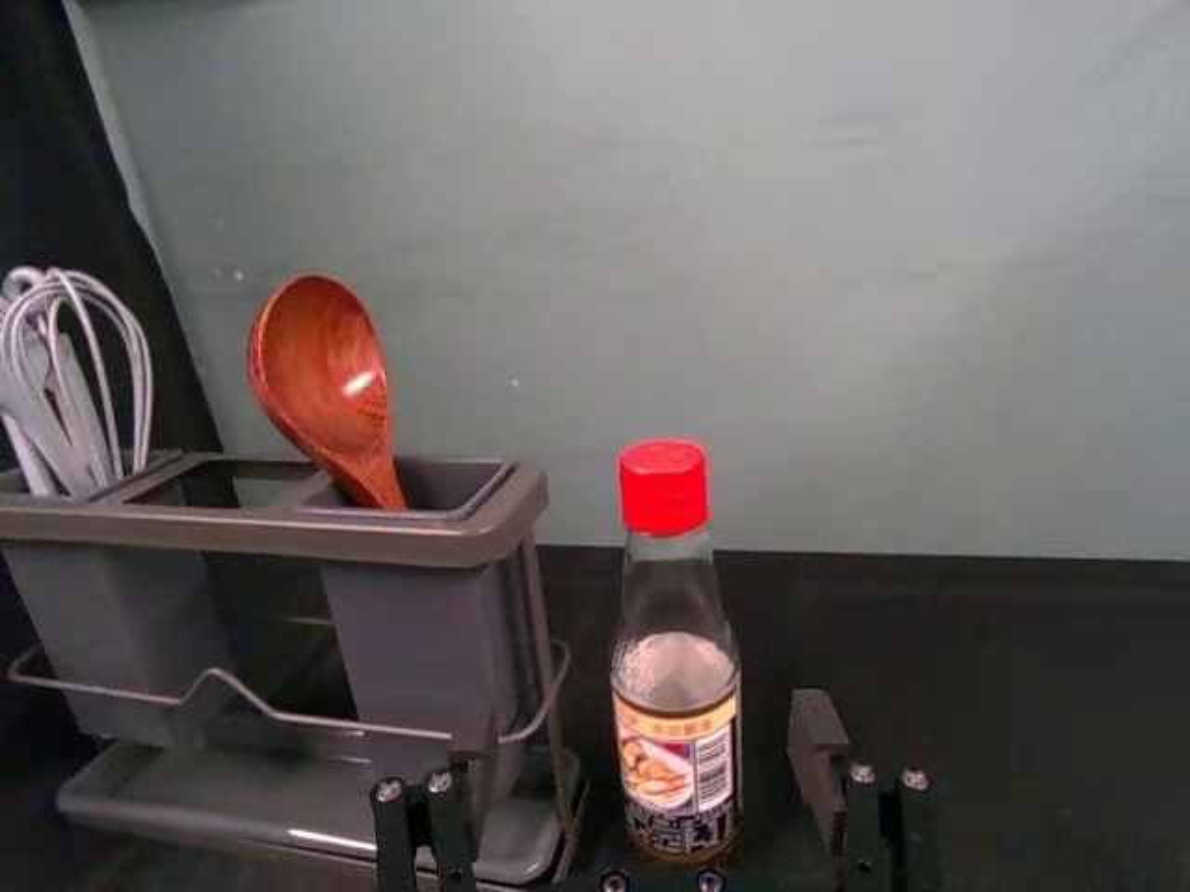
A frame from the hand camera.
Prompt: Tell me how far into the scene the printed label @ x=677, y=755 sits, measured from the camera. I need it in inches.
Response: 9.9 in

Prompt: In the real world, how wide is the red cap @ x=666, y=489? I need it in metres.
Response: 0.029 m

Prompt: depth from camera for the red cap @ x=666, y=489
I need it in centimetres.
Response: 23.0 cm

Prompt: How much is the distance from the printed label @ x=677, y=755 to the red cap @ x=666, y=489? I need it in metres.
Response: 0.095 m

